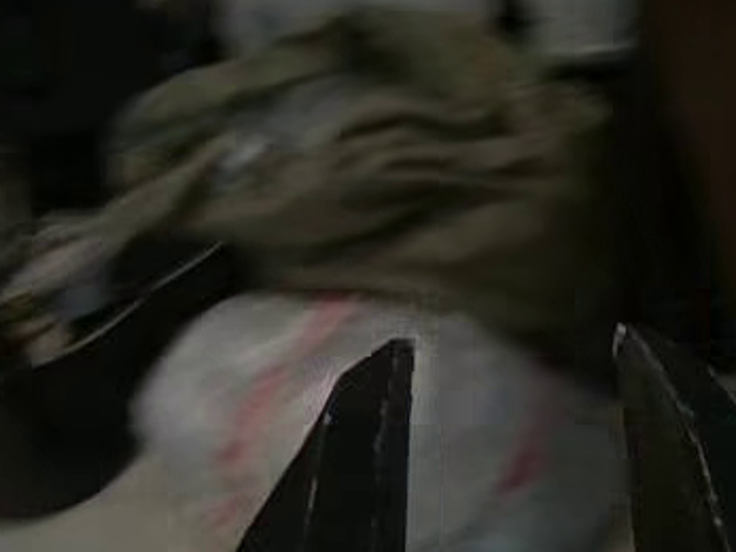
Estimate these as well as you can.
Range to the spot at (266, 170)? Answer in a sentence. -> Measured from the camera, the spot at (266, 170) is 100.9 cm away.
How far back from the lens is the spot at (713, 531)? Answer in a sentence. -> The spot at (713, 531) has a depth from the camera of 7.3 cm.
Quick one: depth of the spot at (351, 139)? Answer in a sentence. -> The spot at (351, 139) is at a depth of 104.4 cm.
Is the separation between the spot at (669, 412) and the camera under 5 cm? -> No.
how far is the spot at (266, 170) from the spot at (669, 412) in real life
Answer in a sentence. -> The distance from the spot at (669, 412) to the spot at (266, 170) is 94.2 cm.
Depth to the spot at (255, 361), please. Answer in a sentence. -> Relative to the camera, the spot at (255, 361) sits at a depth of 100.8 cm.
Has the spot at (281, 527) got more than 12 cm of space between it and the camera? -> No.
